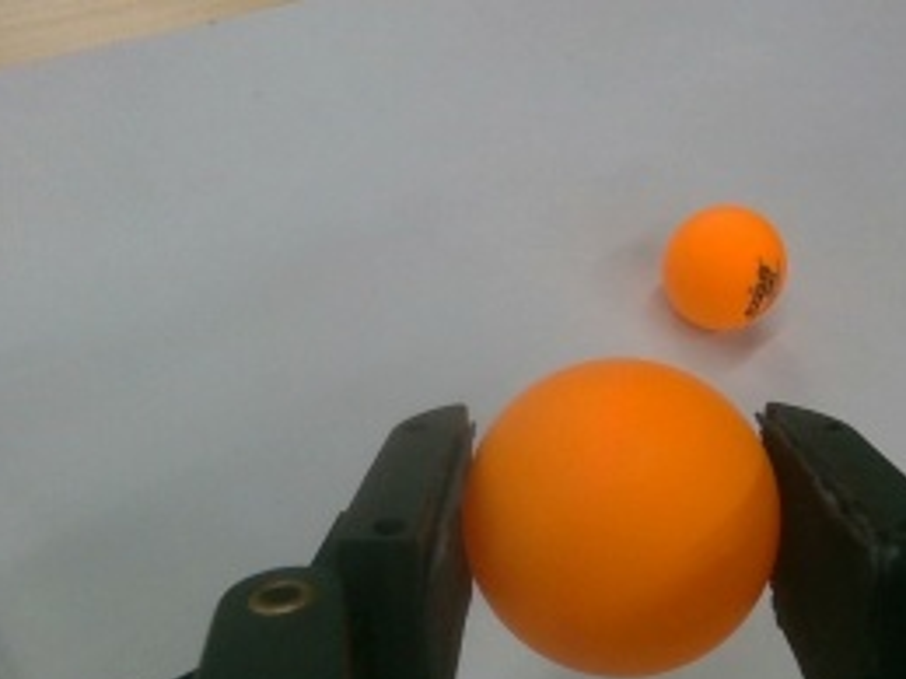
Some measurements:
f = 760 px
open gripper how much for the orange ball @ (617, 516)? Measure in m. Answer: Approximately 0.034 m.
